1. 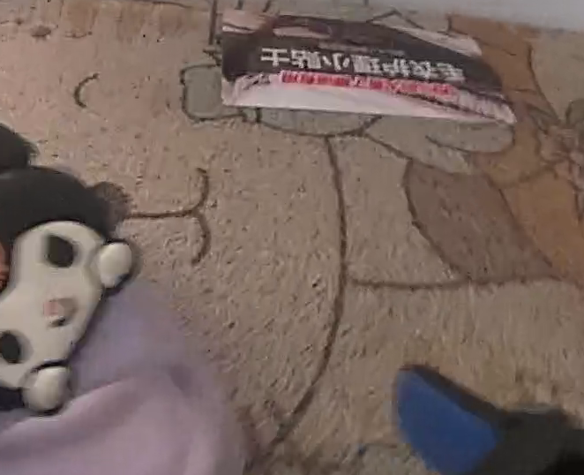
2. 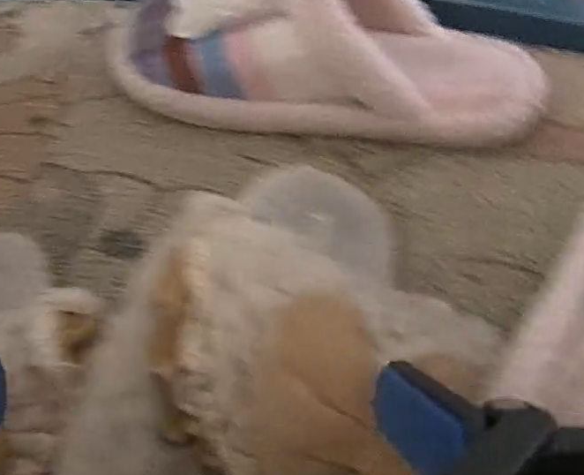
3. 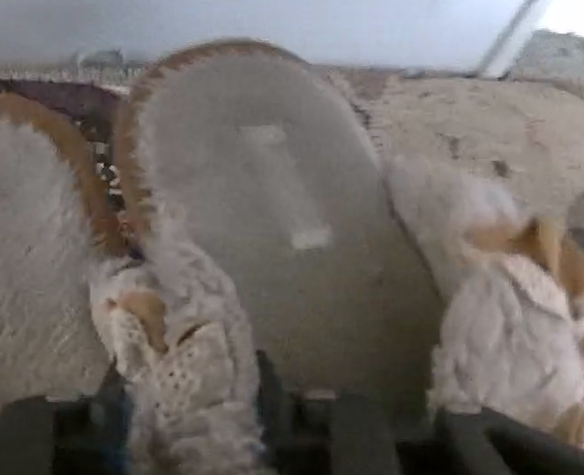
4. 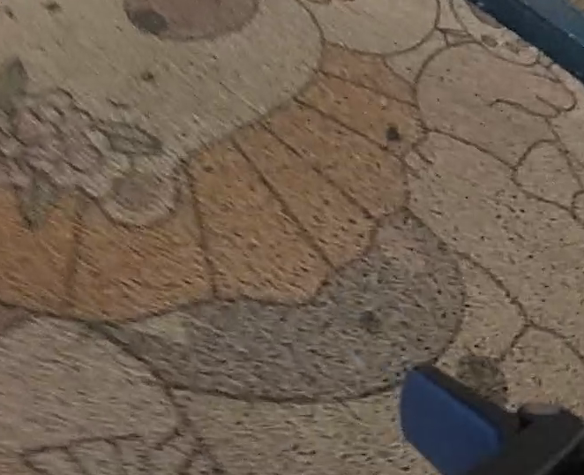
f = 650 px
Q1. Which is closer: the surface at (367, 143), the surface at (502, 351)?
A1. surface at (502, 351)

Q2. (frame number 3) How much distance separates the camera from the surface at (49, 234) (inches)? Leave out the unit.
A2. 6.4

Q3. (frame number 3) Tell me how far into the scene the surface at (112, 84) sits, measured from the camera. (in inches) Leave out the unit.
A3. 10.3

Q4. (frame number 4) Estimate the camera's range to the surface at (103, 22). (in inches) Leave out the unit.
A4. 13.6

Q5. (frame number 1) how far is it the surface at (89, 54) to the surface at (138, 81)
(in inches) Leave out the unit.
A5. 1.6

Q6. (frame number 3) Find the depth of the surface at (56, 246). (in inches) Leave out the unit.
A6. 6.3

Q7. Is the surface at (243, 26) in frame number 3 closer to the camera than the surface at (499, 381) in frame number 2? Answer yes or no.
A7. no

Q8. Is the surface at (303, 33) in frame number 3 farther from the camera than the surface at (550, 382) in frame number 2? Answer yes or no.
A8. yes

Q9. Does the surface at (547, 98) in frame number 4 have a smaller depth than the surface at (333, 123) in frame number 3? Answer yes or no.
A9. no

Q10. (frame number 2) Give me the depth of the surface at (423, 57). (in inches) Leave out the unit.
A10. 14.1

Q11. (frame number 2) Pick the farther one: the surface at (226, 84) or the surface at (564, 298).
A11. surface at (226, 84)

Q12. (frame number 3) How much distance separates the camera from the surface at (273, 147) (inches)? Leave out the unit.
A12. 6.8

